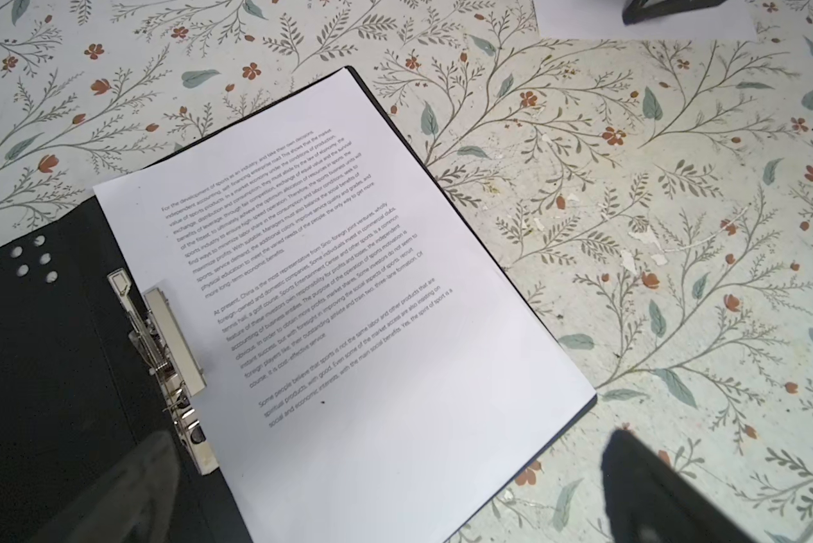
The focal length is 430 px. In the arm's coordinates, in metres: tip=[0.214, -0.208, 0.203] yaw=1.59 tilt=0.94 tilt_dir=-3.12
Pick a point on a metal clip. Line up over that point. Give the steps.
Metal clip: pixel (158, 338)
Going straight down, the gripper lands at: (380, 450)
Gap right in the image ≈ -0.145 m
Gap up in the image ≈ 0.061 m
Image right, in the arm's axes = (cos(yaw), sin(yaw)) = (cos(1.59), sin(1.59)) = (-0.019, 1.000)
Image up, in the arm's axes = (-sin(yaw), cos(yaw)) = (-1.000, -0.019)
Move = gap right × image right + gap up × image up = -0.145 × (-0.019, 1.000) + 0.061 × (-1.000, -0.019) = (-0.058, -0.146) m
Target = tip + move = (0.214, -0.208) + (-0.058, -0.146) = (0.156, -0.354) m
Distance to move = √((-0.058)² + (-0.146)²) = 0.157 m
Lined up before the move (within 0.02 m)? 0.157 ≥ 0.02, so no
